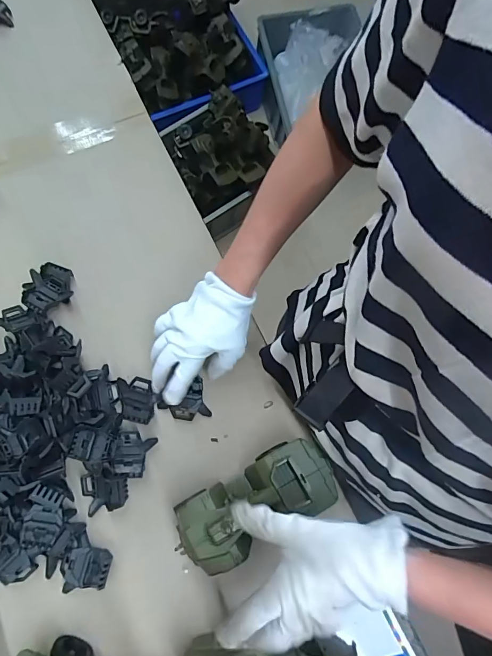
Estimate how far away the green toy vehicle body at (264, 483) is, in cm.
44.4
